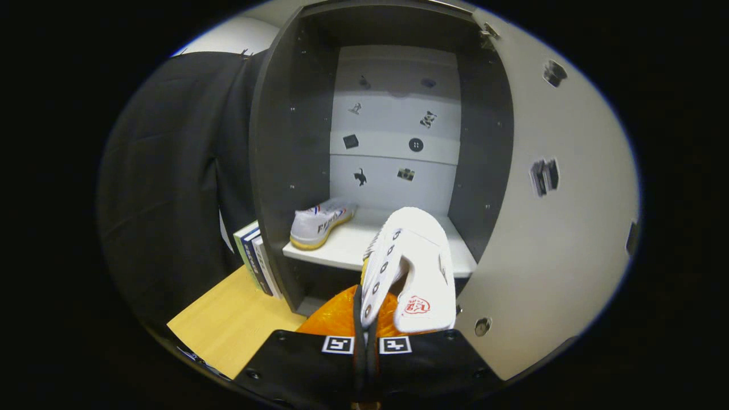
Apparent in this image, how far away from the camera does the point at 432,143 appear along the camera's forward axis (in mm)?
431

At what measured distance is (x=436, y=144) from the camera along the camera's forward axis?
16.92 inches

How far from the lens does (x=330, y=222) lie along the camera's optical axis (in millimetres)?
337

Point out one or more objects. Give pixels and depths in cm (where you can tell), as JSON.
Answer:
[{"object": "white shelf", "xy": [347, 247], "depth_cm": 31.4}, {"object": "light wooden floor", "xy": [233, 327]}, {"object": "dark shoe cabinet", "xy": [273, 171], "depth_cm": 24.5}]

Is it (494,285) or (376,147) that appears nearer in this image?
(494,285)

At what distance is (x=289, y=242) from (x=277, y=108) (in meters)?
0.26

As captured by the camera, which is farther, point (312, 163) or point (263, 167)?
point (312, 163)

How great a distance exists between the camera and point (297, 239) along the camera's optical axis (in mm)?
287

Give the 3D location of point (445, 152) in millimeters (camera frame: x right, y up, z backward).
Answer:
(196, 179, -433)

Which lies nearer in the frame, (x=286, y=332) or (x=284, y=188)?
(x=286, y=332)

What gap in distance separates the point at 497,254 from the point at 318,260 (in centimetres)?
26.2

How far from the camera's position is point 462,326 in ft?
0.73

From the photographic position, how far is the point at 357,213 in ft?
1.58

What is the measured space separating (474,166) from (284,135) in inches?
13.79

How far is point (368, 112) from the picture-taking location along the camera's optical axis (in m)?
0.42

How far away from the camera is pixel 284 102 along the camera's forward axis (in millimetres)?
217

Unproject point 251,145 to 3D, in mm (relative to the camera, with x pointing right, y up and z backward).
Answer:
(-150, 97, -188)

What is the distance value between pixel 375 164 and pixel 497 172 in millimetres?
317
